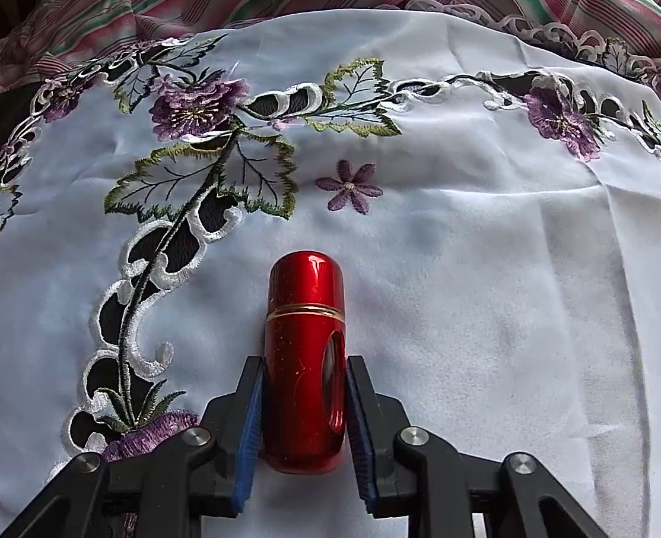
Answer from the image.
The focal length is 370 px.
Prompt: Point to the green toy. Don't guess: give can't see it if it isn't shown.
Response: can't see it

Prompt: How far back from the lens is the white embroidered cloth at (x=490, y=271)? [centimeters]
Don't guess: give can't see it if it isn't shown.
Response: 14.0 centimetres

